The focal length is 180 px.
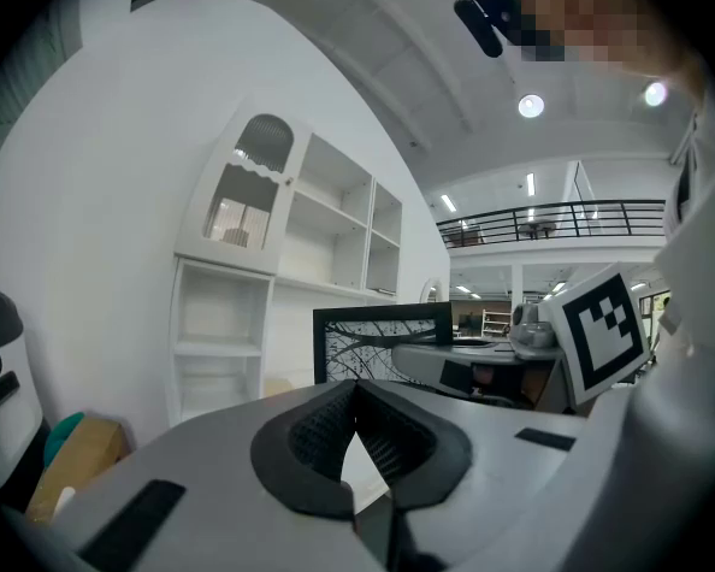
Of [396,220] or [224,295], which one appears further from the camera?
[396,220]

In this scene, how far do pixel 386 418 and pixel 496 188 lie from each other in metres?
5.27

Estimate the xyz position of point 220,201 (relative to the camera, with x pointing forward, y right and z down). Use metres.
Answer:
(0.423, -0.391, -0.246)

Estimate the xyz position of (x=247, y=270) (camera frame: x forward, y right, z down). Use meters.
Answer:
(0.490, -0.327, -0.048)

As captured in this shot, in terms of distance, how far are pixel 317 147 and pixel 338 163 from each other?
0.446 feet

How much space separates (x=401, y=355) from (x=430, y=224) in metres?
2.21

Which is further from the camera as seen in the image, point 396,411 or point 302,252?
point 302,252

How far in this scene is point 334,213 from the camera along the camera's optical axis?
752 mm

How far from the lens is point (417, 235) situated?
69.68 inches

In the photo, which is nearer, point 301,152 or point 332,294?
point 301,152

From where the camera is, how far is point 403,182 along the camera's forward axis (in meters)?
1.65

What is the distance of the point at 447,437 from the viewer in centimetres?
4.9

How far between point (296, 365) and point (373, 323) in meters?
0.82

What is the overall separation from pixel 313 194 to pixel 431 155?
4.41m

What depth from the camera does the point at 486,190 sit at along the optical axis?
11.825 ft

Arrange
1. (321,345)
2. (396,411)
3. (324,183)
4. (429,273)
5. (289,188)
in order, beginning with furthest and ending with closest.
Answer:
1. (429,273)
2. (324,183)
3. (289,188)
4. (321,345)
5. (396,411)

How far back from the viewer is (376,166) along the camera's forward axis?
1.35m

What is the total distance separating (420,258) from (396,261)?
878 millimetres

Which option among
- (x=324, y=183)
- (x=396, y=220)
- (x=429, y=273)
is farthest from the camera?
(x=429, y=273)

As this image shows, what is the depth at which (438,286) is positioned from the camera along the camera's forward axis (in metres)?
2.00

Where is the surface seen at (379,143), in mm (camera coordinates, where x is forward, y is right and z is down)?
(1408, 205, -1293)

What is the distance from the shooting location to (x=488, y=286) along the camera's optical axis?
507.6cm

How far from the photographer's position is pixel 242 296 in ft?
2.21
